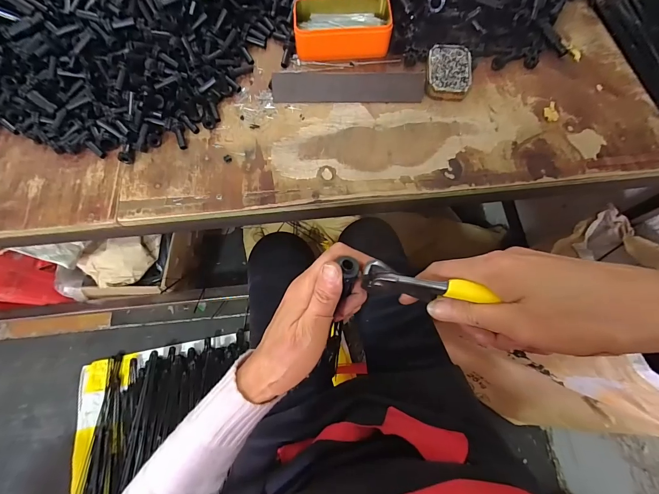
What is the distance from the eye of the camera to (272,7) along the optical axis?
0.514 m

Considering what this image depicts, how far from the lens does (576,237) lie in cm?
60.1

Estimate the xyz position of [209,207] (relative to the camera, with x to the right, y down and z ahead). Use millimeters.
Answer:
(-157, -52, 422)

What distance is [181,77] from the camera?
44.4 cm

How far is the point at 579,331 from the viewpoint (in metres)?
0.171

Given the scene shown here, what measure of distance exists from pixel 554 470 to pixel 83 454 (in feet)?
4.479

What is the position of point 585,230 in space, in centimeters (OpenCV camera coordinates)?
(47.6, -3.0, 59.6)

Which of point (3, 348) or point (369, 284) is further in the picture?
point (3, 348)

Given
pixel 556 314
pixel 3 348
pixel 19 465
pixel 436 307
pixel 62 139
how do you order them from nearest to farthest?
pixel 556 314
pixel 436 307
pixel 62 139
pixel 19 465
pixel 3 348

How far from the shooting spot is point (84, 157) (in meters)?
0.441

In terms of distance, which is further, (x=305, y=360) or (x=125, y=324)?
(x=125, y=324)

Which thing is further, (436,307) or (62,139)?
(62,139)

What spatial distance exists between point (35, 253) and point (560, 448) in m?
1.389

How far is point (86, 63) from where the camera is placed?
43.8cm

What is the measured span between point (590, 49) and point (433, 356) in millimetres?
521

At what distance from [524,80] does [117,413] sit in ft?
4.289

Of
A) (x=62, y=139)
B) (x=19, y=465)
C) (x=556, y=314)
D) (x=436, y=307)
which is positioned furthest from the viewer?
(x=19, y=465)

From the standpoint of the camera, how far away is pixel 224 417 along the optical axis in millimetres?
249

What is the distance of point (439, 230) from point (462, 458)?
31.14 inches

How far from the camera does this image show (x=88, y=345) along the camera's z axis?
103.8 centimetres

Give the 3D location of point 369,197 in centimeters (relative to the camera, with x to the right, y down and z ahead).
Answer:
(5.4, -6.6, 43.0)

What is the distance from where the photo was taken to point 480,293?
210 mm

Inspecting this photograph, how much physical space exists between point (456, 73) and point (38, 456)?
1.439 meters
